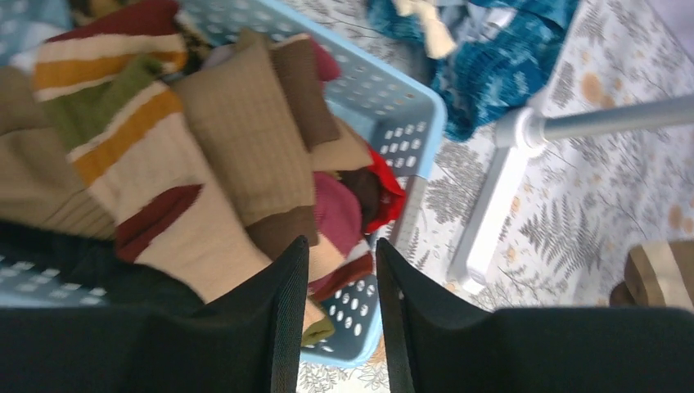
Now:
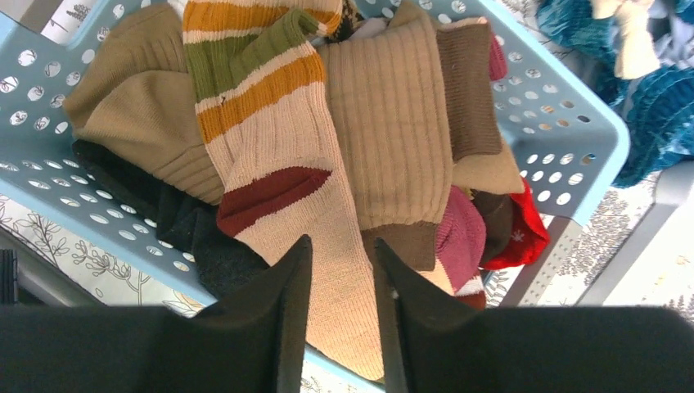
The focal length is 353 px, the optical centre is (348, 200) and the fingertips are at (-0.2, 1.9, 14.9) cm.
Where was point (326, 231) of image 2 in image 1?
[213, 234]
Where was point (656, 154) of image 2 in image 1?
[477, 111]
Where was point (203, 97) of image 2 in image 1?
[74, 146]
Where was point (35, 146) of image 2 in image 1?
out of view
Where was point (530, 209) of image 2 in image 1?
[387, 175]
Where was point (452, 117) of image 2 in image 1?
[298, 118]
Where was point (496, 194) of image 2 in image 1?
[353, 170]
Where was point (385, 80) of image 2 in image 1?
[235, 100]
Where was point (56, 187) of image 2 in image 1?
out of view
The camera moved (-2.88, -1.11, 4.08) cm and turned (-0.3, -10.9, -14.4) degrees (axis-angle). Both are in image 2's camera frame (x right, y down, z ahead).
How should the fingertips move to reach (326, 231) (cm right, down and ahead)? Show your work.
Same point in image 1: (213, 234)
Lens distortion: small
With the camera's turn undone = (213, 234) rotated by (0.3, 10.9, 14.4) degrees = (281, 206)
Disparity in x = 281 − 326 = -45 px
Pixels from centre = 281 − 348 = -67 px
Depth = (focal length × move right − pixels from centre × move ahead) ÷ disparity = (353 × (-2.88) − (-67) × 4.08) ÷ (-45) = (-1016.64 − (-273.36)) ÷ (-45) = -743.28 ÷ (-45) = 16.5 cm
Right of the camera = (x − centre x) × depth ÷ focal length = (326 − 348) × 16.5 ÷ 353 = -1.0 cm
Down from the camera = (y − centre y) × depth ÷ focal length = (231 − 200) × 16.5 ÷ 353 = 1.4 cm
From the fingertips = (right, down, depth) − fingertips = (-1.0, 1.4, 16.5) − (-0.2, 1.9, 14.9) = (-0.8, -0.5, 1.6) cm
Would the fingertips close on that exact spot? maybe
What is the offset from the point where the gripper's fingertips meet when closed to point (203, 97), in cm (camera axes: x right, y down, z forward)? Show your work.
Same point in image 1: (74, 146)
Lens distortion: small, but the parallax is too slight for a reliable depth
Depth ≈ 19.0 cm
Right of the camera = (x − centre x) × depth ÷ focal length = (203 − 348) × 19.0 ÷ 353 = -7.8 cm
Down from the camera = (y − centre y) × depth ÷ focal length = (97 − 200) × 19.0 ÷ 353 = -5.5 cm
From the fingertips = (right, down, depth) − fingertips = (-7.8, -5.5, 19.0) − (-0.2, 1.9, 14.9) = (-7.6, -7.4, 4.1) cm
Would the fingertips close on that exact spot? no
